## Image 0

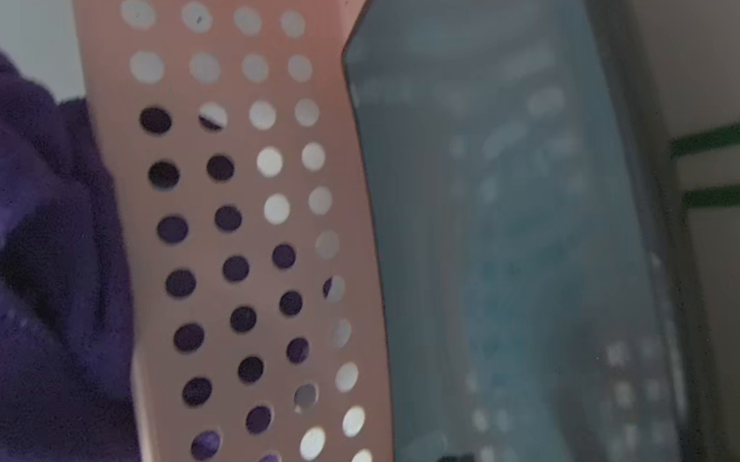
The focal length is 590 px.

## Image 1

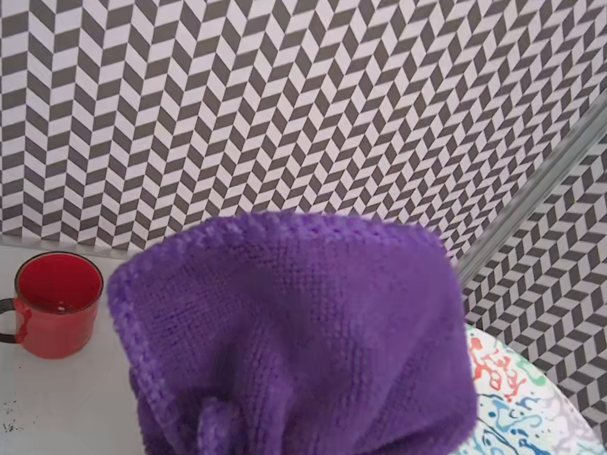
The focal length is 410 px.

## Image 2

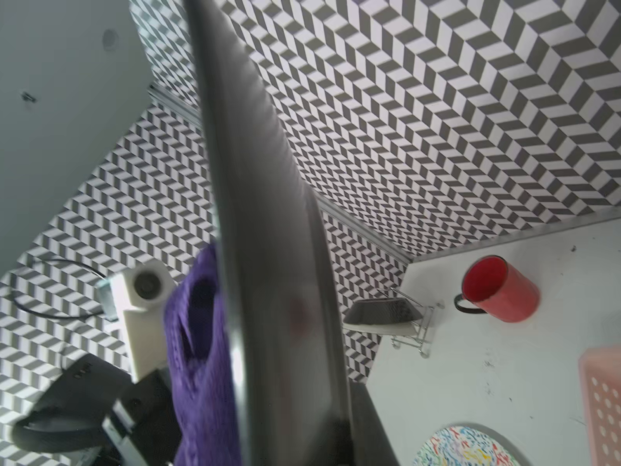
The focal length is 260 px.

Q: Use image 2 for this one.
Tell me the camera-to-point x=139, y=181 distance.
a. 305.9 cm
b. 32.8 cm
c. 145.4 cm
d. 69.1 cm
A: d
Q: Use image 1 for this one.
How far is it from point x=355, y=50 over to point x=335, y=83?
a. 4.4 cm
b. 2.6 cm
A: a
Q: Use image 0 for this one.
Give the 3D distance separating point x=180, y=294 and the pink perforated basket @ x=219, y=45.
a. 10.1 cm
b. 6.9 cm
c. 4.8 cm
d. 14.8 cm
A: b
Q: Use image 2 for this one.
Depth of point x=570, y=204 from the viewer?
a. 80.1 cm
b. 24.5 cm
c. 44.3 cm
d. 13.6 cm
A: c
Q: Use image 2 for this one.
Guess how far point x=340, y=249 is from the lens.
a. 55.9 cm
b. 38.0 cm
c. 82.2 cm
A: c
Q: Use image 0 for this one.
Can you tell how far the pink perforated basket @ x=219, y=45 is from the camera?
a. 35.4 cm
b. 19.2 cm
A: b
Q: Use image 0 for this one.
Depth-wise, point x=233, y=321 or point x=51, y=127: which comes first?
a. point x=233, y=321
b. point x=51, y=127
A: b
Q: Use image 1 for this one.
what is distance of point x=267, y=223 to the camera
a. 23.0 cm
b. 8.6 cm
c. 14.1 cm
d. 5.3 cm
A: b
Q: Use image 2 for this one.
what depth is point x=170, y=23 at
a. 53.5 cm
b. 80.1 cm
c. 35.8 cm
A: a
